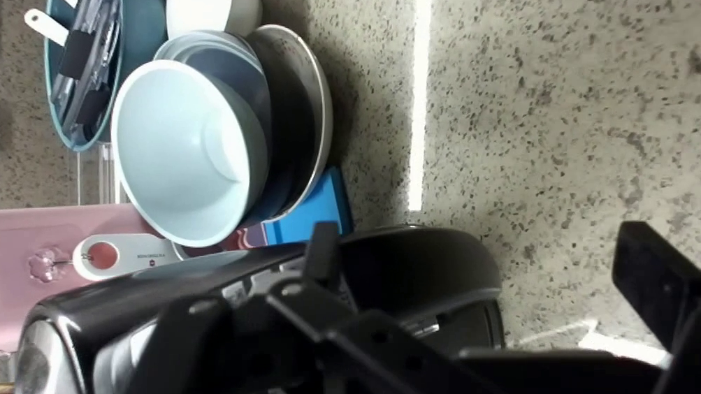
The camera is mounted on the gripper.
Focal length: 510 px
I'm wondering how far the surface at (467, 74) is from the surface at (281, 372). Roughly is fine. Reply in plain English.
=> Around 0.28 m, point to point.
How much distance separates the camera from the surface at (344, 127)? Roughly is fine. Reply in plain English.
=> The depth is 0.44 m.
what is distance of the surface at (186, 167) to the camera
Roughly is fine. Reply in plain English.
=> The surface at (186, 167) sits about 0.48 m away.
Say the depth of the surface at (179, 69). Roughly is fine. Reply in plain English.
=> The camera is 0.39 m from the surface at (179, 69).
